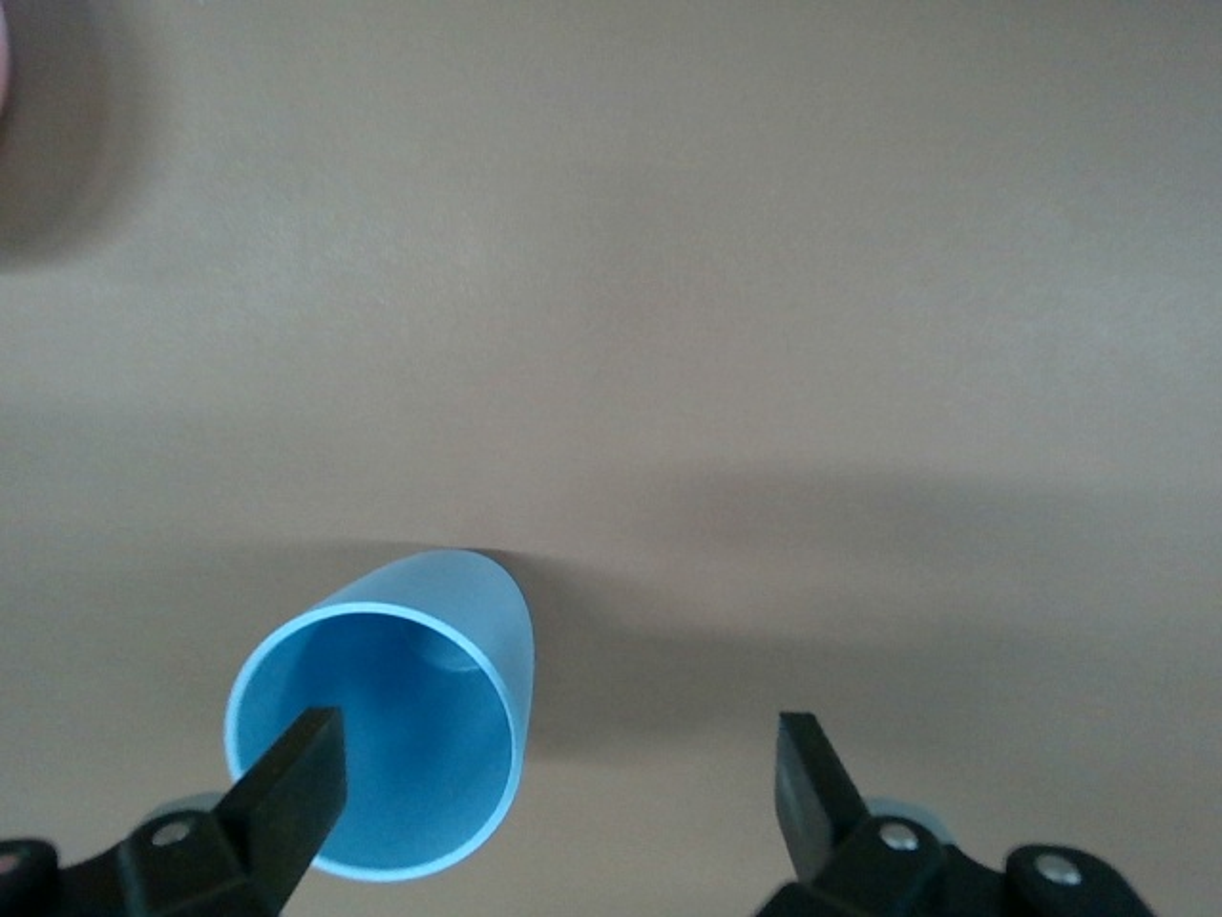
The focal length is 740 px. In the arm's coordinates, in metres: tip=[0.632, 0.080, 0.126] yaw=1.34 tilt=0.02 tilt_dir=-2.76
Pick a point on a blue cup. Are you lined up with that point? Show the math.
Blue cup: pixel (422, 648)
Where the gripper would land: (589, 579)
Error right in the picture ≈ -0.067 m
Error up in the picture ≈ -0.029 m
Picture right, in the arm's axes = (cos(yaw), sin(yaw)) = (cos(1.34), sin(1.34)) = (0.229, 0.973)
Picture up, in the arm's axes = (-sin(yaw), cos(yaw)) = (-0.973, 0.229)
Move = error right × picture right + error up × picture up = -0.067 × (0.229, 0.973) + (-0.029) × (-0.973, 0.229) = (0.013, -0.072) m
Target = tip + move = (0.632, 0.080) + (0.013, -0.072) = (0.645, 0.008) m
Length of the move = √(0.013² + (-0.072)²) = 0.073 m
Lined up (within 0.02 m)? 0.073 ≥ 0.02, so no
